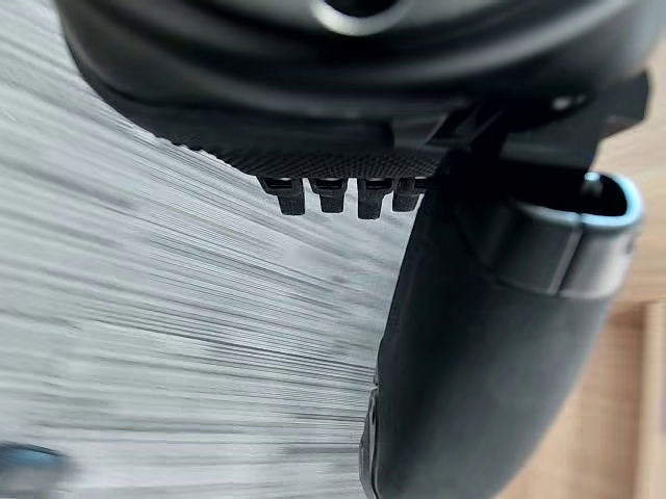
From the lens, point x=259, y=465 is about 63.3 cm away.
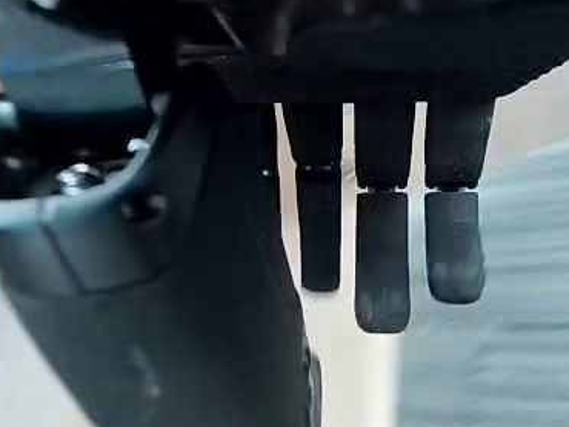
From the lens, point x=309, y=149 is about 13.0 cm away.
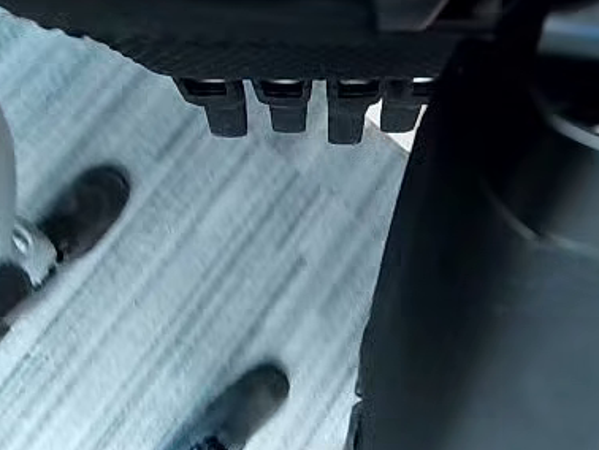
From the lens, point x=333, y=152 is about 63.5 cm away.
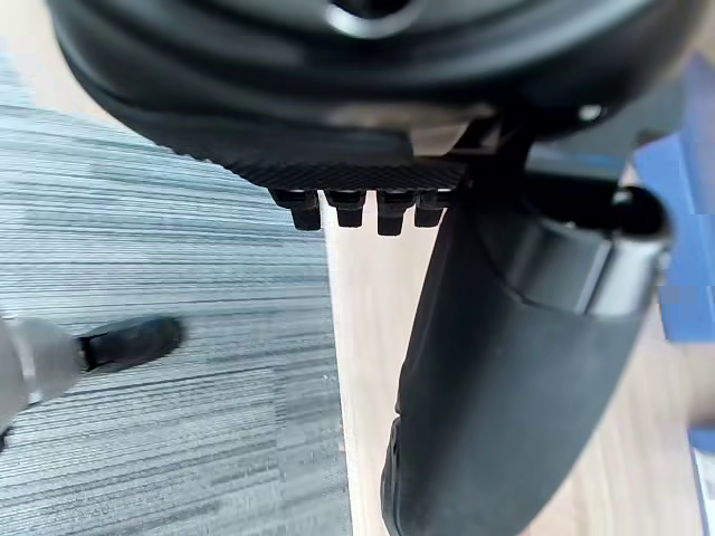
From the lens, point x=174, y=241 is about 54.7 cm away.
